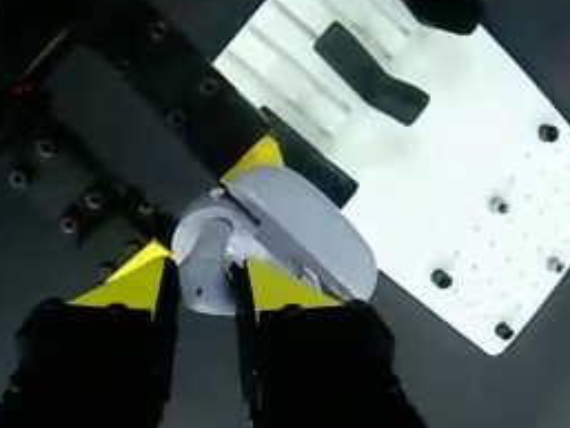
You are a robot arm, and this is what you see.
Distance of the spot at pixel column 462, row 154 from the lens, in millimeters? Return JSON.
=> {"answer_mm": 282}
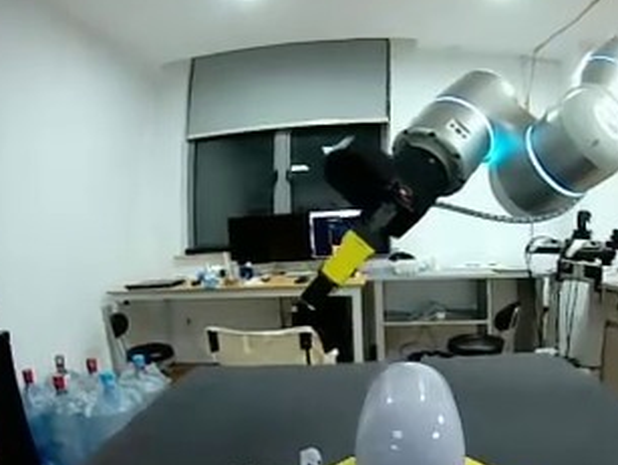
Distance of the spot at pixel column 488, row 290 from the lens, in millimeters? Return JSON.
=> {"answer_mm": 2444}
